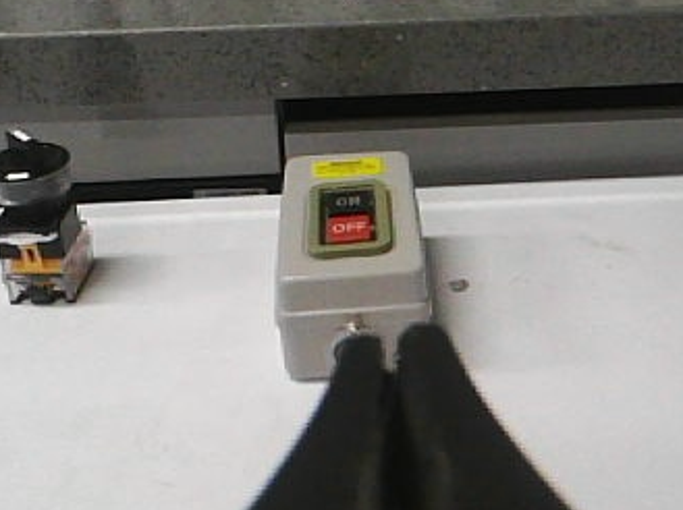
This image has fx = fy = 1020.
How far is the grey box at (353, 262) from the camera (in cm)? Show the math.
Actual size ≈ 5.7 cm
Edge pixels: (276, 271), (426, 255)
Size in pixels = √((426 − 276)² + (271 − 255)²) = 151 px
Distance = focal length × actual size ÷ size in pixels = 1020 × 5.7 ÷ 151 = 38.5 cm
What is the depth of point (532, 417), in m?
0.38
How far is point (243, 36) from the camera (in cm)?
48.9
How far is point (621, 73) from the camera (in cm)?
50.1
